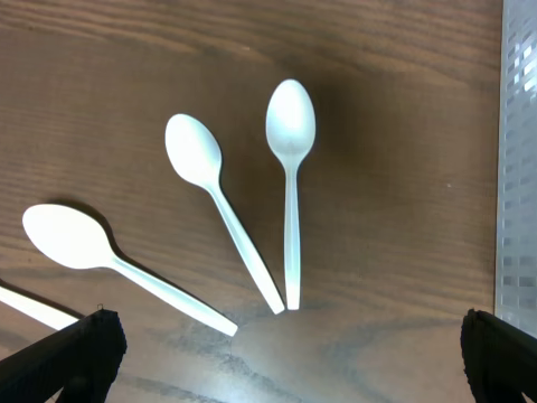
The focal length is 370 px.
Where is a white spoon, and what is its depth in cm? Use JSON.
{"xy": [291, 113], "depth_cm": 27.3}
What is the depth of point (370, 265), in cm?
26.6
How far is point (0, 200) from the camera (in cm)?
26.7
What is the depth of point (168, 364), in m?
0.251
